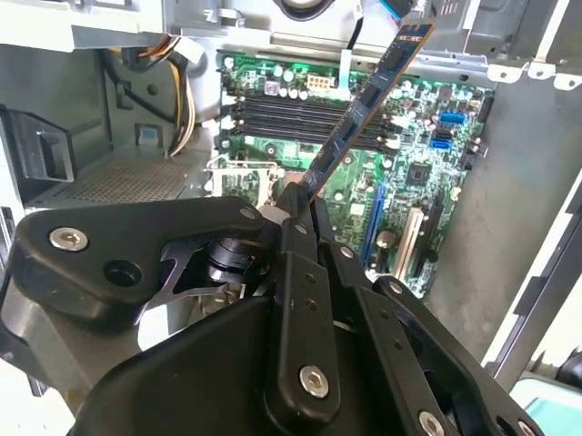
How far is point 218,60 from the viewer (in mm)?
318

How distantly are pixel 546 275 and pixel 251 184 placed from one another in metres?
0.253

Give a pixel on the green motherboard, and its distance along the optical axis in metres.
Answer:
[427, 182], 0.359 metres

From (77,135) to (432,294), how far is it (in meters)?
0.387

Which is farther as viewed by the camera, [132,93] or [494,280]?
[132,93]

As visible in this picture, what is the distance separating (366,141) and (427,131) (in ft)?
0.191

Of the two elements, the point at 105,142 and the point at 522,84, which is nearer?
the point at 522,84

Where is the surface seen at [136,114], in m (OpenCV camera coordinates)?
(-0.147, -0.098, 0.342)

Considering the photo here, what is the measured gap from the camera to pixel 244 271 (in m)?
0.110

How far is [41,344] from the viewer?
6.6 cm

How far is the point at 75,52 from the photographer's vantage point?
270mm

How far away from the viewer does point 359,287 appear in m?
0.099

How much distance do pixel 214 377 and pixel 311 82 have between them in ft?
0.939

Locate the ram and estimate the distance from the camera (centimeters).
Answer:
(365, 100), 14.9 centimeters

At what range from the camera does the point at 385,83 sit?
0.466 feet

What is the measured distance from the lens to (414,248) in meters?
0.388

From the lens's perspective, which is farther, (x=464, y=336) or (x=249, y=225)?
(x=464, y=336)

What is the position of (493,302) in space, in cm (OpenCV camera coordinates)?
(17.1, 7.2, 30.0)

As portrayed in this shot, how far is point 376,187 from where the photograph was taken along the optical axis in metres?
0.362
